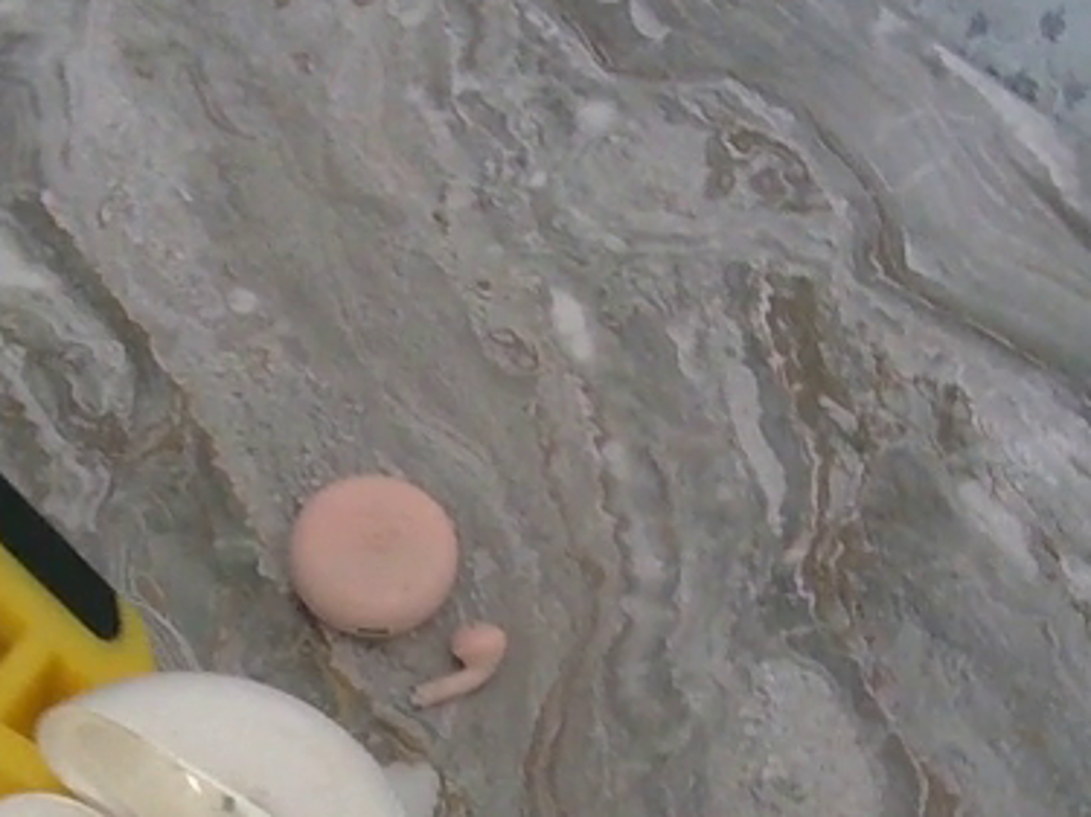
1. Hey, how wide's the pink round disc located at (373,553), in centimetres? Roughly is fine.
A grasp on the pink round disc located at (373,553) requires a jaw opening of about 5 cm.
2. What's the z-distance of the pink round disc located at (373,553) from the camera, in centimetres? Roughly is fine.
The pink round disc located at (373,553) appears at a camera distance of 32 cm.
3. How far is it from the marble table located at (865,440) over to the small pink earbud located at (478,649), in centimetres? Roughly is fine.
The straight-line distance between the marble table located at (865,440) and the small pink earbud located at (478,649) is 16 cm.
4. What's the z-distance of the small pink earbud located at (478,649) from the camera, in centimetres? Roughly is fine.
Relative to the camera, the small pink earbud located at (478,649) sits at a depth of 32 cm.
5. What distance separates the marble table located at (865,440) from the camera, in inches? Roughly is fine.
Along the camera's viewing axis, the marble table located at (865,440) is 15 in out.
